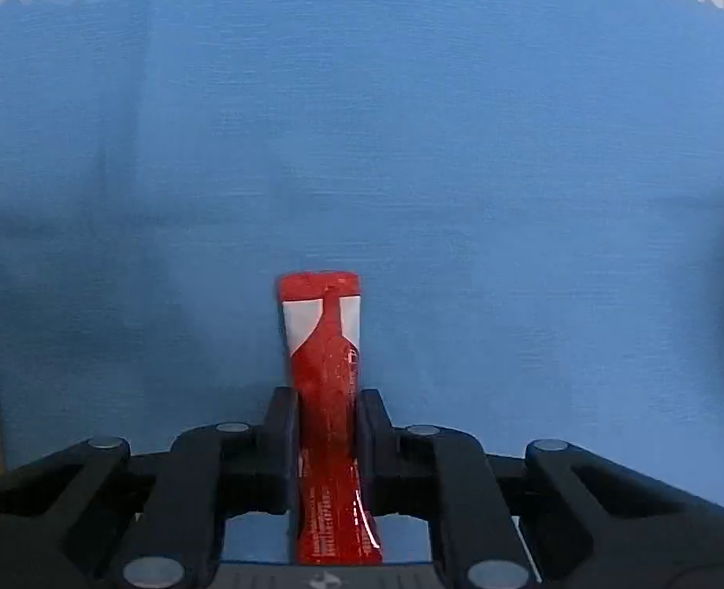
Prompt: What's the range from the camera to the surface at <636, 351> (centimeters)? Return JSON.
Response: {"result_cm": 18.5}

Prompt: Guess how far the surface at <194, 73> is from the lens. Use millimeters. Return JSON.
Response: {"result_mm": 195}

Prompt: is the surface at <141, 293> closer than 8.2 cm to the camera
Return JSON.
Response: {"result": false}

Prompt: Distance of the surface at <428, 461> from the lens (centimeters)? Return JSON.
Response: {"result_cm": 10.1}

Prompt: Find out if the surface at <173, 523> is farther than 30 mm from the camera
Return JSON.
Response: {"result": true}

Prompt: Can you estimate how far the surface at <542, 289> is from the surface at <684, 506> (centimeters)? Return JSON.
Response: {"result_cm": 11.9}

